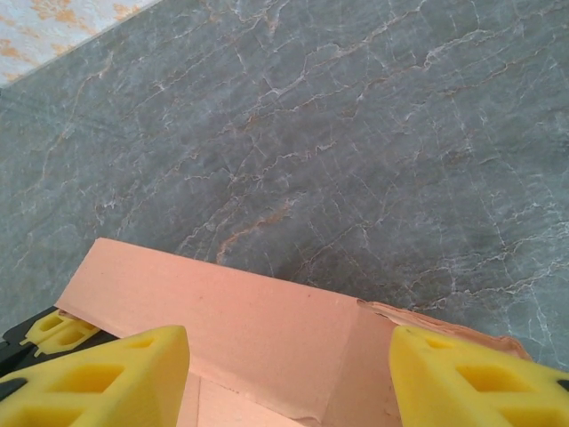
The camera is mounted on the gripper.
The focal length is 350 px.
<question>What is the depth value of the point at x=327, y=286 in m?</question>
<answer>0.249 m</answer>
<question>What is the depth value of the raised wall at x=268, y=329 in m?</question>
<answer>0.108 m</answer>
<question>What is the depth value of the point at x=108, y=257 in m?</question>
<answer>0.169 m</answer>
